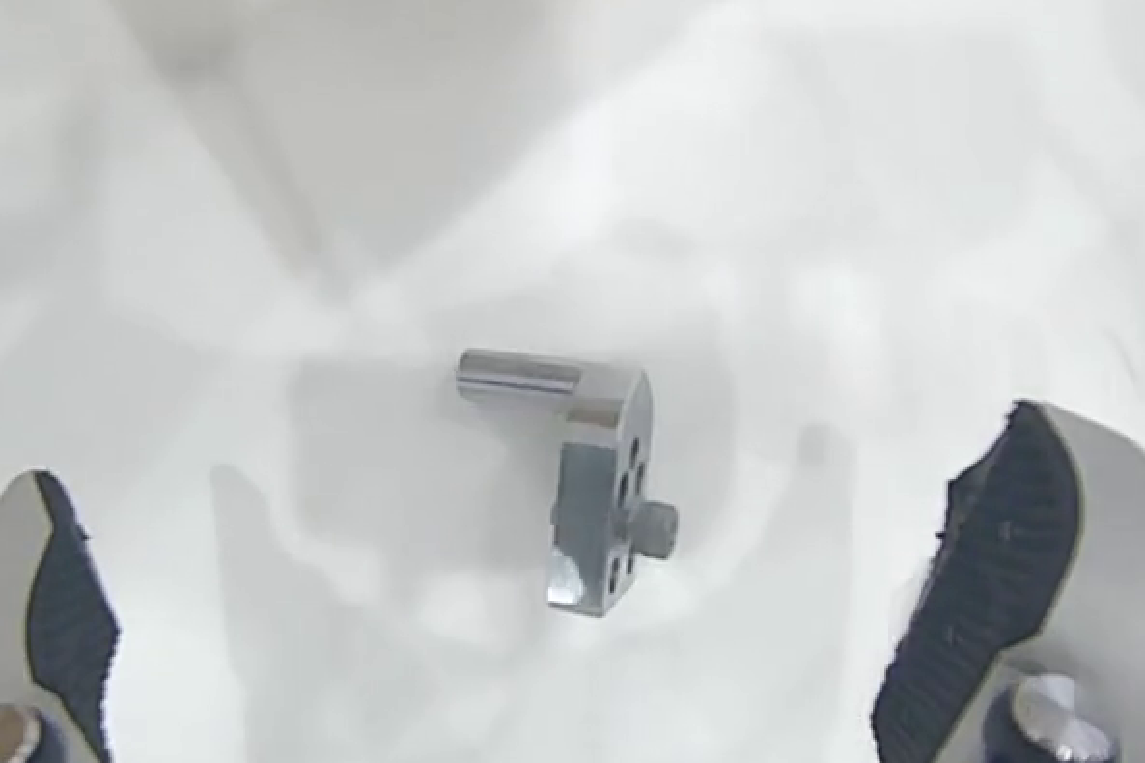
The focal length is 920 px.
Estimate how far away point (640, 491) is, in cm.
17.2
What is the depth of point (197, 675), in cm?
19.2
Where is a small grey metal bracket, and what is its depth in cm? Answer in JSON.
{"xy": [597, 481], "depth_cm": 15.2}
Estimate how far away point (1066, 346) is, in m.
0.17
